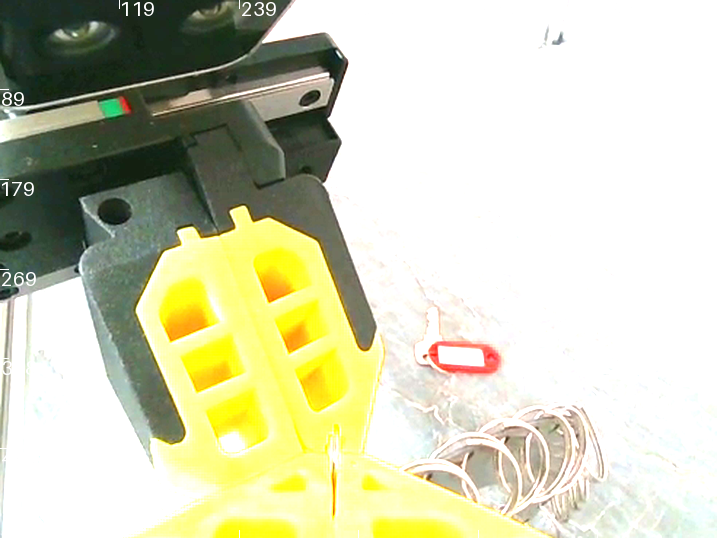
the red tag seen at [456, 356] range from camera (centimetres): 38.5
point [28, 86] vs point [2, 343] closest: point [28, 86]
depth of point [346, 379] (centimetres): 11.9
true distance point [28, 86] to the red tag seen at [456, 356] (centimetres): 32.7
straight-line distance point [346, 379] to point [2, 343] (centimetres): 37.4
